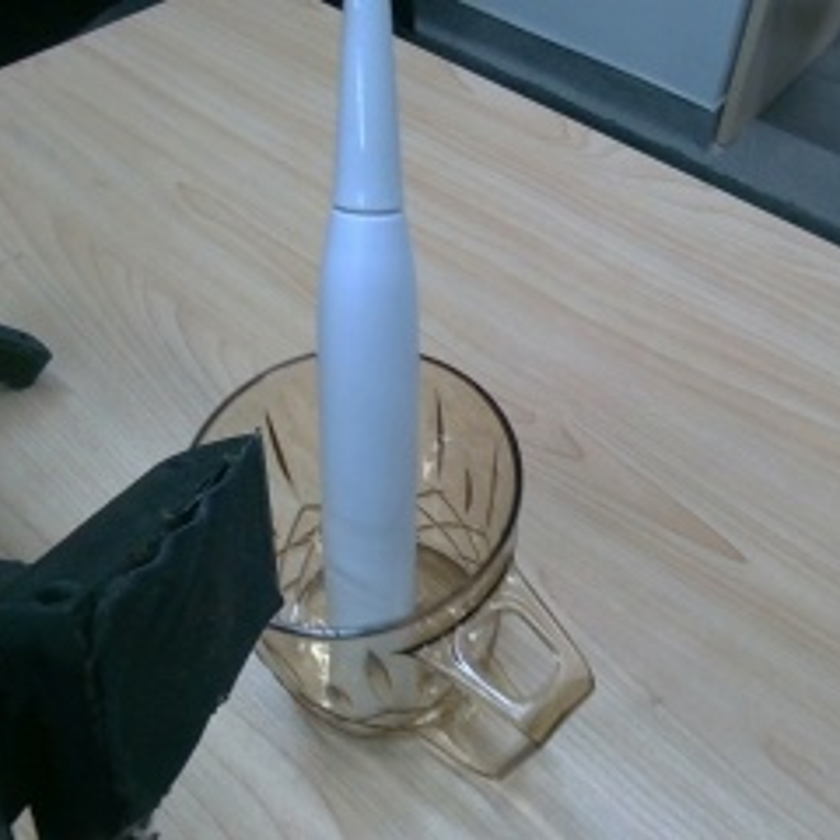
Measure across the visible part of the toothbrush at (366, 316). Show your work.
True size ~ 2.1 cm
Endpoints: (320, 316), (414, 316)
Apparent size = 414 - 320 = 94 px
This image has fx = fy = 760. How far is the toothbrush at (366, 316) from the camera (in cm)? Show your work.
Distance from the camera = focal length * true size / apparent size = 760 * 2.1 / 94 = 17.0 cm
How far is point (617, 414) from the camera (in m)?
0.313
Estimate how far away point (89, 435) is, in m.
0.292
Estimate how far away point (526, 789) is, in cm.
22.8
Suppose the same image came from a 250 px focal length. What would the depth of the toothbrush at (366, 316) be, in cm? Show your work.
Distance from the camera = focal length * true size / apparent size = 250 * 2.1 / 94 = 5.6 cm
